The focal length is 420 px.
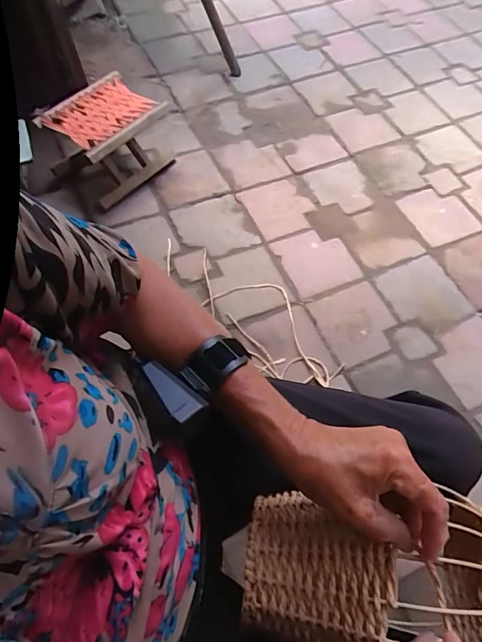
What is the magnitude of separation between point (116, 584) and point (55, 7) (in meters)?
1.393

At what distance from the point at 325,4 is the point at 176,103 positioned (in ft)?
2.948

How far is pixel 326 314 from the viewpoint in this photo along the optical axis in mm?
1056

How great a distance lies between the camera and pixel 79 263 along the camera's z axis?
0.295 m

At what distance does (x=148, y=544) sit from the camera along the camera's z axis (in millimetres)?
281

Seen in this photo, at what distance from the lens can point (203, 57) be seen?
1593 millimetres

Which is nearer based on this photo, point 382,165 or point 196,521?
point 196,521

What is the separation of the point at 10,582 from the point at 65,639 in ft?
0.241

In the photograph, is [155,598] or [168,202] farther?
[168,202]

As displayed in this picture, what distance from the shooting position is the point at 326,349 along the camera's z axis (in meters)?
1.023

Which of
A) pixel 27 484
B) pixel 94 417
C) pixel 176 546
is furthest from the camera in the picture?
pixel 176 546

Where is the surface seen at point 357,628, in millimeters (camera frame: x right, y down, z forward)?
(87, 231, 318)

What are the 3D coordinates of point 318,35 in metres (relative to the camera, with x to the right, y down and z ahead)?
(0.305, -1.119, 1.662)

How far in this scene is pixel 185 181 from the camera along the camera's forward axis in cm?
125.7

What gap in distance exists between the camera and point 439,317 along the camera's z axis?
3.524 ft

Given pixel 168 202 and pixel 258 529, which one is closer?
pixel 258 529

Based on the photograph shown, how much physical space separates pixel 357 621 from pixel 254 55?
1773mm

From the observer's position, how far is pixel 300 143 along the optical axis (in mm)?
1359

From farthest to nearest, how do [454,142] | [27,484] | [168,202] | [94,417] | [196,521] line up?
[454,142] > [168,202] > [196,521] > [94,417] > [27,484]

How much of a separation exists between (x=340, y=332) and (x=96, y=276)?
80.9 cm

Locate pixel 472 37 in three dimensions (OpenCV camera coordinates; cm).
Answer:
(95.9, -117.1, 175.3)

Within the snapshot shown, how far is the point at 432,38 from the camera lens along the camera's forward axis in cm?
171.1

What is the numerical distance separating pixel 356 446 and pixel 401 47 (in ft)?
6.178
